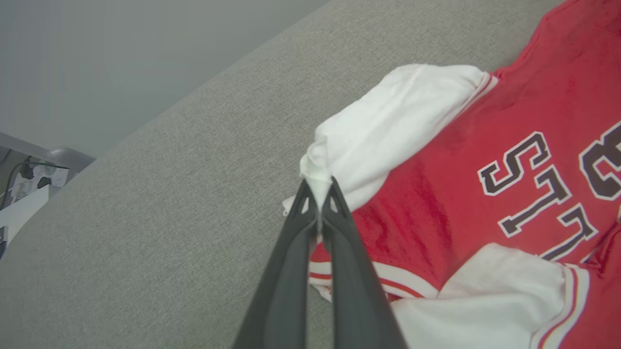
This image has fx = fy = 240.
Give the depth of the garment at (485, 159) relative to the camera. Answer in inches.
7.3
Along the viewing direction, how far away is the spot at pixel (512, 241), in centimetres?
16.4
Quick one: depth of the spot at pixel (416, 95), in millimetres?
125
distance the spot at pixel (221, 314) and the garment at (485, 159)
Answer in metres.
0.241
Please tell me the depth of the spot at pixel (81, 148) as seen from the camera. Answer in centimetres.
47.5
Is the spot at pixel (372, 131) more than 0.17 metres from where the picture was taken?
no
